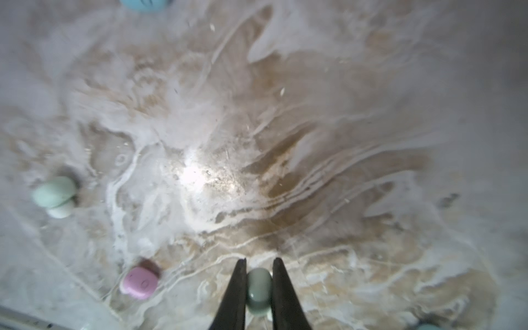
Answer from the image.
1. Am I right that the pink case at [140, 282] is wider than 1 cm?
Yes
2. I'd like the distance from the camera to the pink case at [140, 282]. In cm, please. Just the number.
12.3
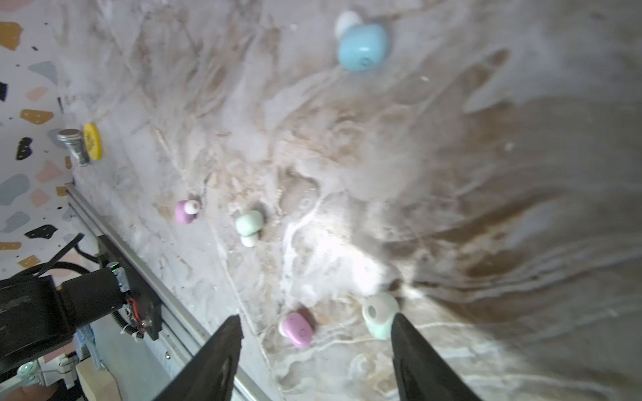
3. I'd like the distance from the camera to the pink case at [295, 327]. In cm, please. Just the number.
14.8
